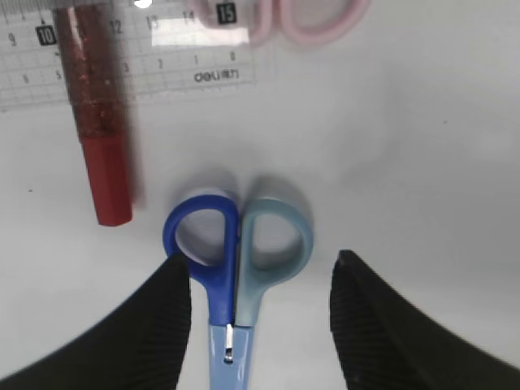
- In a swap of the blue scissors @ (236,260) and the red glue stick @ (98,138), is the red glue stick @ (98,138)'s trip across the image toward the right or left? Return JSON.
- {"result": "right"}
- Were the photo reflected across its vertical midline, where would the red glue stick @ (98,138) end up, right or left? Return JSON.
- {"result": "right"}
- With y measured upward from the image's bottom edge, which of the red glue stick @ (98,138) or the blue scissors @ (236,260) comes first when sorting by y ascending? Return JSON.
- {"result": "the blue scissors"}
